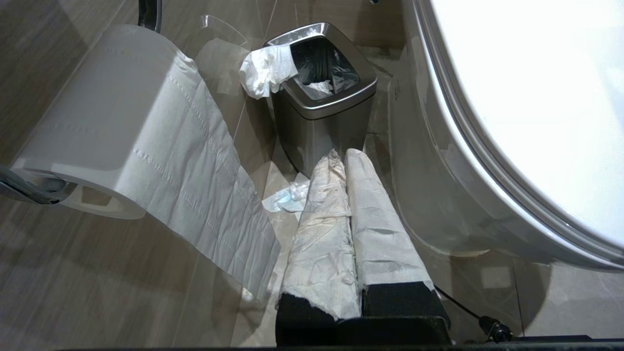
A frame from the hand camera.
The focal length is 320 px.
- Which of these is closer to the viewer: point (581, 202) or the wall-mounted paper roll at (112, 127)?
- the wall-mounted paper roll at (112, 127)
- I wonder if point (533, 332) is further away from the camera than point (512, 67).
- yes
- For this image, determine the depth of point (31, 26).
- 183 millimetres
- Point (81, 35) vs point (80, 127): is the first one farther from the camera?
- yes
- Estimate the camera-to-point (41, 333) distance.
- 217 millimetres
